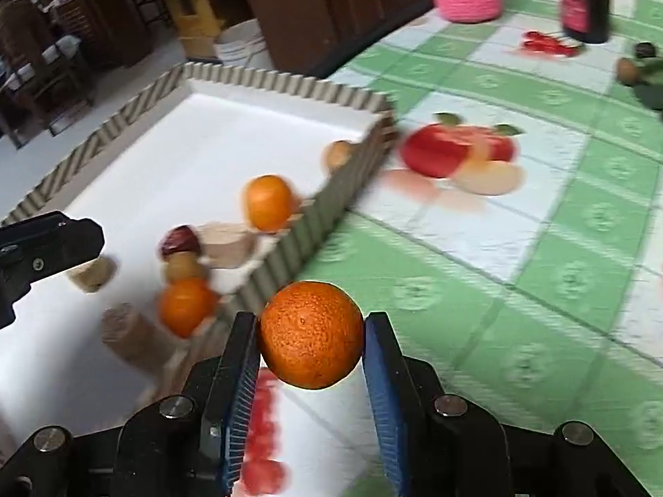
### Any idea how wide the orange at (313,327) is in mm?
28 mm

